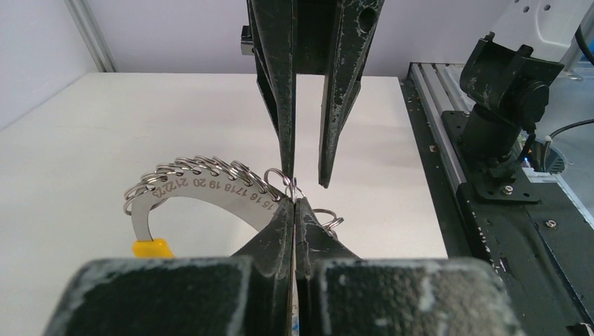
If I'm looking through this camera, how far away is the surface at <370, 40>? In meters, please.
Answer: 0.138 m
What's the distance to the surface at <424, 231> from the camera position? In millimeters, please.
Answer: 336 mm
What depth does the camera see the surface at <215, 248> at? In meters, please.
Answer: 0.325 m
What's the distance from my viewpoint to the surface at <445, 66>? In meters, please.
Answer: 0.648 m
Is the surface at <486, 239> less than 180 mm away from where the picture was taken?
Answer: no
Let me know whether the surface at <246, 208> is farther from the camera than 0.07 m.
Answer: yes
